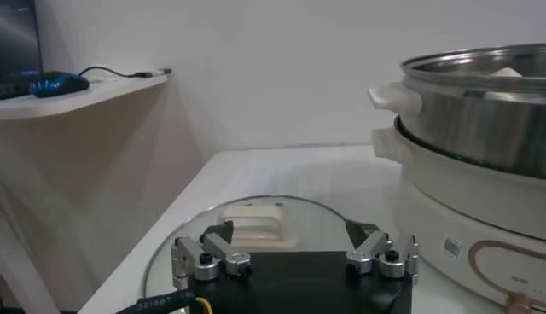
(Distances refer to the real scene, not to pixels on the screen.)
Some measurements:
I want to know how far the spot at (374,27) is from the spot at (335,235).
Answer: A string stretched from the spot at (374,27) to the spot at (335,235) would measure 0.450 meters.
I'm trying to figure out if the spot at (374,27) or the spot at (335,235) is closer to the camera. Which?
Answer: Checking the spot at (374,27) against the spot at (335,235), the one with less depth is the spot at (335,235).
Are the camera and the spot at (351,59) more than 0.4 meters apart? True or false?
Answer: true
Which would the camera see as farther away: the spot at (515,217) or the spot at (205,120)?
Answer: Between the spot at (205,120) and the spot at (515,217), the one that lies farther from the camera is the spot at (205,120).
